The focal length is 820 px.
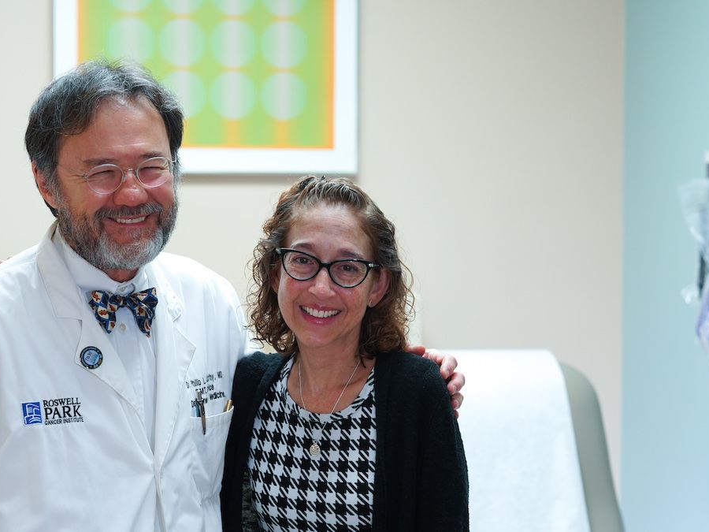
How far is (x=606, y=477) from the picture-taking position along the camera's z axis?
2113 mm

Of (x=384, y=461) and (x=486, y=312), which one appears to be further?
(x=486, y=312)

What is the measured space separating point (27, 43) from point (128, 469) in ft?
5.82

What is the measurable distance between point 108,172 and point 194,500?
0.62 meters

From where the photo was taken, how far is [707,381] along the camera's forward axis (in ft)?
7.95

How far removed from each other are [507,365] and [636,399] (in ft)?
2.78

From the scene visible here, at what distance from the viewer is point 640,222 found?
2810 millimetres

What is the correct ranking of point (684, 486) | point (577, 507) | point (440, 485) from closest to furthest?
point (440, 485) < point (577, 507) < point (684, 486)

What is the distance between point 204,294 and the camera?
5.70ft

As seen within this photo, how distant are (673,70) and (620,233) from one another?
597 millimetres

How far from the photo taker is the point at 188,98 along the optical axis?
272cm

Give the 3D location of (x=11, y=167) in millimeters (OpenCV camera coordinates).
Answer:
(-1126, -323, 2643)

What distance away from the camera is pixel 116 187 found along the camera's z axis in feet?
4.64

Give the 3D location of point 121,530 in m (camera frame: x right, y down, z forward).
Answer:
(-0.39, 0.45, 1.37)

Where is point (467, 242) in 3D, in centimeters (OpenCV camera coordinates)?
(39, -8, 286)

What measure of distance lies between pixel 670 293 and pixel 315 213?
158cm

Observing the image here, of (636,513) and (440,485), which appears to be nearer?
(440,485)

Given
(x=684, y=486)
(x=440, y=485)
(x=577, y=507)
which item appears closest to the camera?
(x=440, y=485)

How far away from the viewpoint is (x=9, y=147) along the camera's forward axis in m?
2.64

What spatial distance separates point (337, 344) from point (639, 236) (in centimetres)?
164

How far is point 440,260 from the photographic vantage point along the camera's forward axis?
2.85 m

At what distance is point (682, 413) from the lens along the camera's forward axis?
8.39 feet

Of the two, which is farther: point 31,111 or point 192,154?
point 192,154
